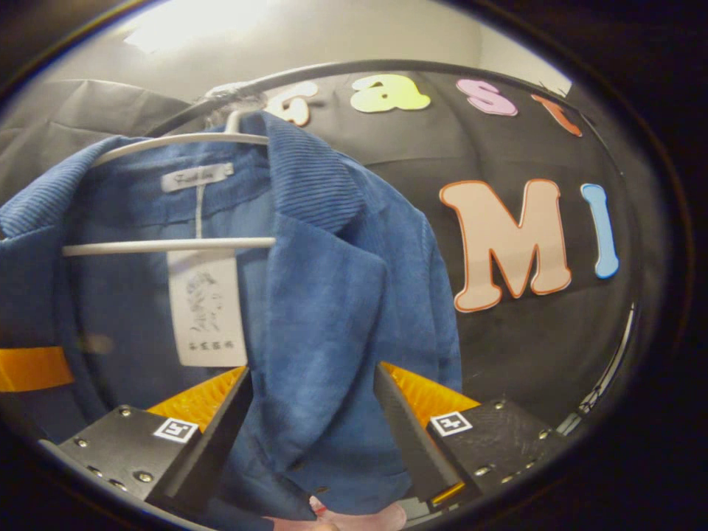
### Find out if the spot at x=352, y=147 is farther than 34 cm from the camera
Reply YES or NO.
YES

### Say which is more distant from the camera: the spot at x=424, y=416 or the spot at x=313, y=348. Reply in plain English.
As for the spot at x=424, y=416 and the spot at x=313, y=348, the farther away is the spot at x=313, y=348.

### What's the distance to the spot at x=390, y=167 from the camera position? Round it. Reply in plain English.
From the lens, the spot at x=390, y=167 is about 52 cm away.

### Depth estimate for the spot at x=279, y=206, please. Round it. Reply in plain English.
The spot at x=279, y=206 is at a depth of 12 cm.

### What's the length of the vector from the spot at x=424, y=416 to the spot at x=321, y=333? Round it. Reply in plain English.
The real-world distance between the spot at x=424, y=416 and the spot at x=321, y=333 is approximately 7 cm.

